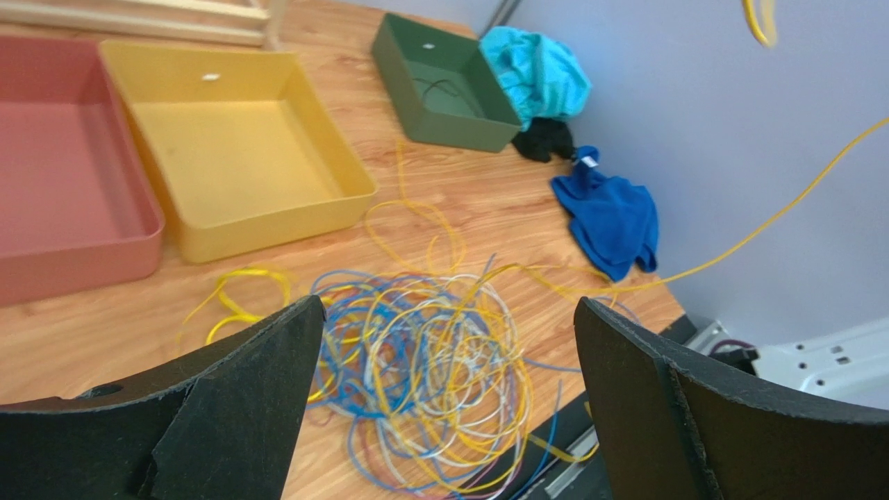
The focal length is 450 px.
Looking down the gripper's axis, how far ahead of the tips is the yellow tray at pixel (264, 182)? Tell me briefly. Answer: 0.27m in the pointing direction.
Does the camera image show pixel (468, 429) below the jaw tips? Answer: Yes.
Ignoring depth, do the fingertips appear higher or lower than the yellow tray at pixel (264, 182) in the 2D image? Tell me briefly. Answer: The fingertips are lower in the 2D image.
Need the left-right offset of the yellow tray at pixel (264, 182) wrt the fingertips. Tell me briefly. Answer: Probably 0.19m to the left.
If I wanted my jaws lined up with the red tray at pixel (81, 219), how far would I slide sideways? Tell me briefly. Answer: 0.29m to the left.
